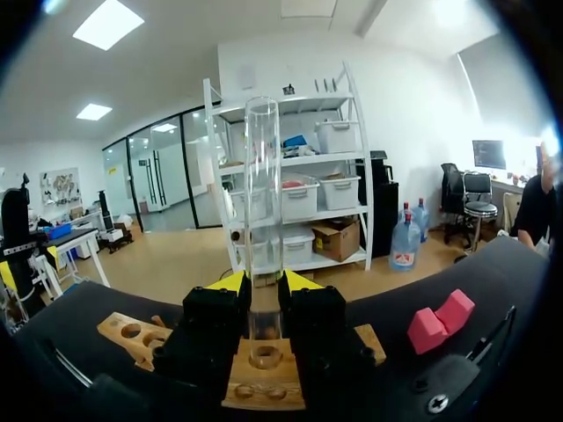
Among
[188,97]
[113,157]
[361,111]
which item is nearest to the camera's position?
[361,111]

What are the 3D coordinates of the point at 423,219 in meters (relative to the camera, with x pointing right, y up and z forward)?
(1.608, -0.154, 1.458)

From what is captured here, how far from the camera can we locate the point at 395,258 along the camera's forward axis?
1.284 meters

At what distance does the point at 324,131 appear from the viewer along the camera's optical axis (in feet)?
4.059

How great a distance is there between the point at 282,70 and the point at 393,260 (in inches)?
82.95

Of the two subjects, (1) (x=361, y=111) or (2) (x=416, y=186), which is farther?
(2) (x=416, y=186)

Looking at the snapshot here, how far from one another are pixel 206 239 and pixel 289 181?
6.931ft

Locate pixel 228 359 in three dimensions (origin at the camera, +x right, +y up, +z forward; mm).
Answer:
(-15, -54, 47)

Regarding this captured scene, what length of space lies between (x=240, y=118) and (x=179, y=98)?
7.666ft

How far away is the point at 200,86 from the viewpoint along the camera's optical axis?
2.652 m

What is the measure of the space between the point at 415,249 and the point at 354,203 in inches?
27.37

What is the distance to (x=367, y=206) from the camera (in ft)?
4.268

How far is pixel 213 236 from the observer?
2946mm

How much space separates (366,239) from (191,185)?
10.075 ft

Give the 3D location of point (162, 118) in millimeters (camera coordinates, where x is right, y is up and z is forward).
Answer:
(-2183, 1753, 3008)

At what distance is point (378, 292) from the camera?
109.6 cm

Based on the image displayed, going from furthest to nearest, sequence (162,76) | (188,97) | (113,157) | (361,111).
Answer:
(113,157) → (188,97) → (162,76) → (361,111)

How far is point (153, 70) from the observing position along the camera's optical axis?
211.8cm

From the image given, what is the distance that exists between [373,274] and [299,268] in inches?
25.56

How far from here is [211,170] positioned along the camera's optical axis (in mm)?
3191

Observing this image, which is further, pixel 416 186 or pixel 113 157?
pixel 113 157

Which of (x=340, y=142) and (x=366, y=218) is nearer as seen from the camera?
(x=340, y=142)

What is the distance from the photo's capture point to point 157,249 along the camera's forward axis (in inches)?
100.86
